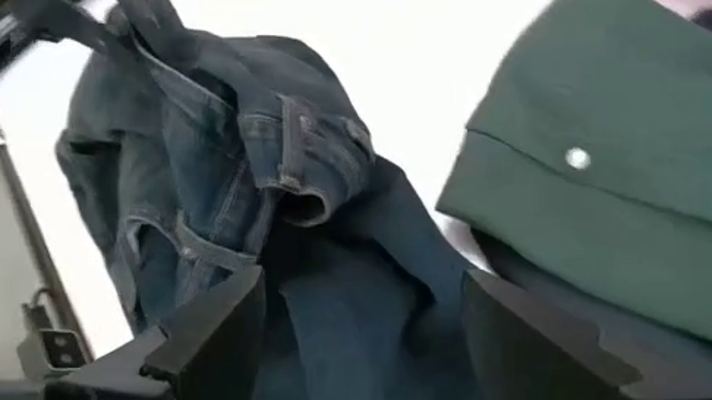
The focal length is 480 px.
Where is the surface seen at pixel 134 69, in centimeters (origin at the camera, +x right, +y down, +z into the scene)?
(-14.5, -8.5, 30.1)

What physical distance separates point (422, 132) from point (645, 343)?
0.728ft

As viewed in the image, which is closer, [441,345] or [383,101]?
[441,345]

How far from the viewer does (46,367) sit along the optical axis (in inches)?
14.68

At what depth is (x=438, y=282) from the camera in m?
0.297

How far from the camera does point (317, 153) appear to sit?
0.263m

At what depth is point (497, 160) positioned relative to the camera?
13.16 inches

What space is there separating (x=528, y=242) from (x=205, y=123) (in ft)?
0.705

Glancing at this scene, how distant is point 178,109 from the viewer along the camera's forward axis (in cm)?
28.0

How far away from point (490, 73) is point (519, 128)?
0.352 feet

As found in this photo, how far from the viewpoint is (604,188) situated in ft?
0.967

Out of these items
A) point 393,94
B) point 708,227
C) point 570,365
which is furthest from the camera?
point 393,94

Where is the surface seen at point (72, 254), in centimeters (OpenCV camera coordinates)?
(-29.5, 5.6, 47.1)

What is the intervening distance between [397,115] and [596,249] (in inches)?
7.92

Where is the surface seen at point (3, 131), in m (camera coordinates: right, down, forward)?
(-0.445, -0.087, 0.565)

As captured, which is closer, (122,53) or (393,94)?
(122,53)

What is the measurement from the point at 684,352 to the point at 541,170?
5.03 inches

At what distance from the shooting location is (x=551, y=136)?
0.317m

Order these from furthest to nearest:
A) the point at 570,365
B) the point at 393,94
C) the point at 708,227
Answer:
the point at 393,94
the point at 708,227
the point at 570,365

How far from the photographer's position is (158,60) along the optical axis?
10.92 inches

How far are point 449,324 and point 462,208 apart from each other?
8.4 cm

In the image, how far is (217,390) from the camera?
0.071 metres

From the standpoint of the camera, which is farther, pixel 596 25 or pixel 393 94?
pixel 393 94
